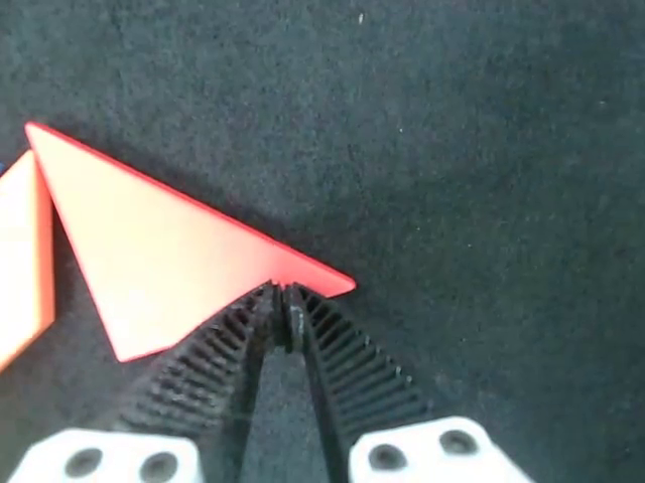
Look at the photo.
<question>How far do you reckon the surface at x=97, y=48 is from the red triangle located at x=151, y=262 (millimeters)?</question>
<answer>Somewhere around 59 millimeters.</answer>
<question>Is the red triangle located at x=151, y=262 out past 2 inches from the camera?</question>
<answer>Yep.</answer>
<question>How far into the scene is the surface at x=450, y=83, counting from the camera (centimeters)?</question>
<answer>The depth is 12.4 centimeters.</answer>
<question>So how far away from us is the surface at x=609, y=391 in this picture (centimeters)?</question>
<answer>13.6 centimeters from the camera.</answer>
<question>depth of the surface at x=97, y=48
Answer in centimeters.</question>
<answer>I'd estimate 12.4 centimeters.</answer>
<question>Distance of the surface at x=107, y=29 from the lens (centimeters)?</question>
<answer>12.3 centimeters, roughly.</answer>
